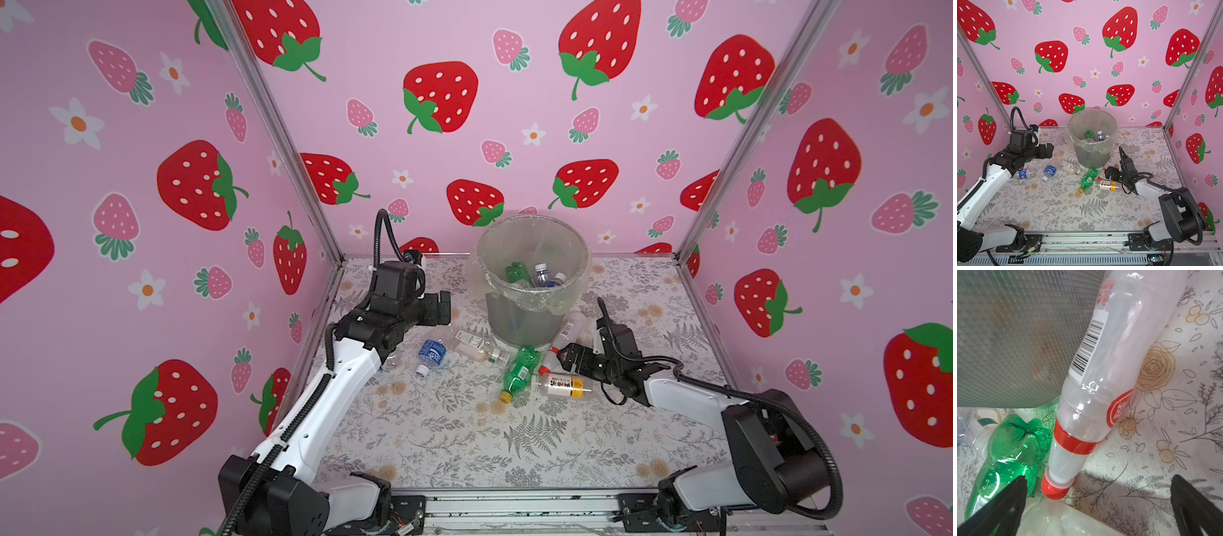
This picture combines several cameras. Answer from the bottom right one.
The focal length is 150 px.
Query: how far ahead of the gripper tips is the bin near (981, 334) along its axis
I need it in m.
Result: The bin near (981, 334) lies ahead of the gripper tips, along the gripper axis, by 0.024 m.
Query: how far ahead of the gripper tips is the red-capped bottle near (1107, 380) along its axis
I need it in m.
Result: The red-capped bottle near (1107, 380) lies ahead of the gripper tips, along the gripper axis, by 0.036 m.
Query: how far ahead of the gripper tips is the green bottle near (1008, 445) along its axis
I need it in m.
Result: The green bottle near (1008, 445) lies ahead of the gripper tips, along the gripper axis, by 0.054 m.
